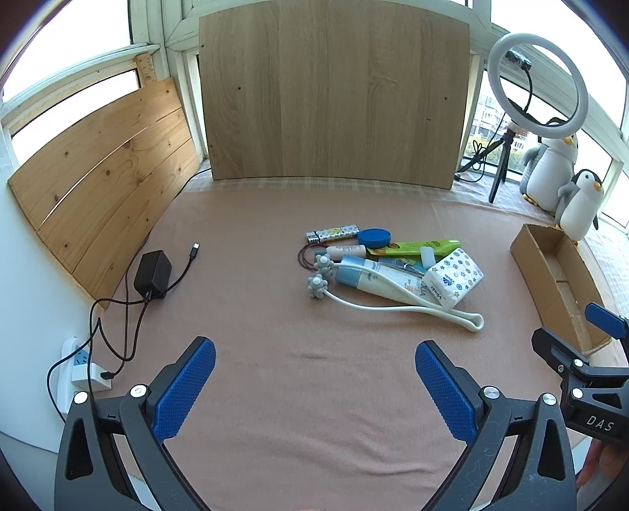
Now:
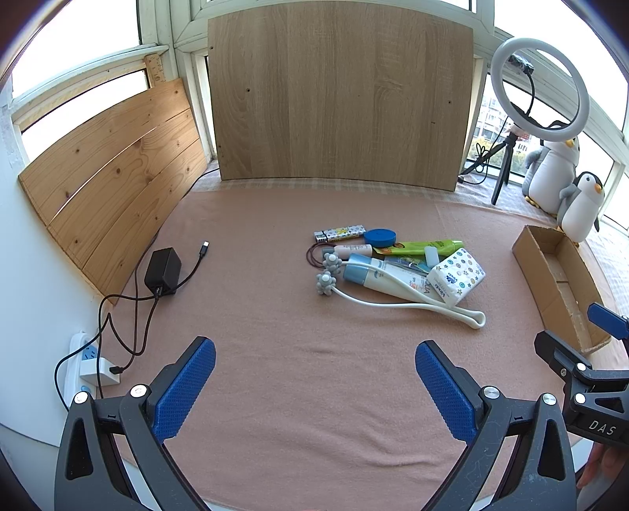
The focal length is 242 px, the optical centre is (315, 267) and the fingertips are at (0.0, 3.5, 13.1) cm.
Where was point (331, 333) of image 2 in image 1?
[323, 339]
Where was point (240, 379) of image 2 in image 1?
[230, 386]
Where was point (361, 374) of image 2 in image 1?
[354, 381]
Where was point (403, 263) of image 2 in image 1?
[398, 265]
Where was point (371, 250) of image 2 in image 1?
[364, 251]
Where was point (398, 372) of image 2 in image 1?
[393, 379]
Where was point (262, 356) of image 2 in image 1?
[252, 363]
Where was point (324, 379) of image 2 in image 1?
[316, 386]
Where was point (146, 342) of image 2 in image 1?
[135, 347]
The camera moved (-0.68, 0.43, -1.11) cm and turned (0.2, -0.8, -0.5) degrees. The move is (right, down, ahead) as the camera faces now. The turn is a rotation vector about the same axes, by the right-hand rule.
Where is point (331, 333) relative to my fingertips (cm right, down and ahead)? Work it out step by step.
Same point in image 1: (323, 339)
Lens distortion: small
Corrected for the turn = (323, 339) rotated by (-0.2, 0.8, 0.5) degrees = (326, 340)
Parallax in y = 340 - 333 = 7 px, too small to triangulate
Estimated depth: about 28.3 cm
Right of the camera: about 1.9 cm
Down from the camera: about 7.9 cm
From the fingertips = (right, down, depth) - fingertips = (1.9, 7.9, 28.3) - (0.0, 3.5, 13.1) = (1.9, 4.4, 15.2) cm
Between the fingers? no
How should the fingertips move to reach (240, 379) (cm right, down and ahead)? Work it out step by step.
Same point in image 1: (230, 386)
Lens distortion: too large to triangulate
Estimated depth: about 24.7 cm
Right of the camera: about -8.5 cm
Down from the camera: about 12.8 cm
From the fingertips = (right, down, depth) - fingertips = (-8.5, 12.8, 24.7) - (0.0, 3.5, 13.1) = (-8.5, 9.3, 11.6) cm
Between the fingers? no
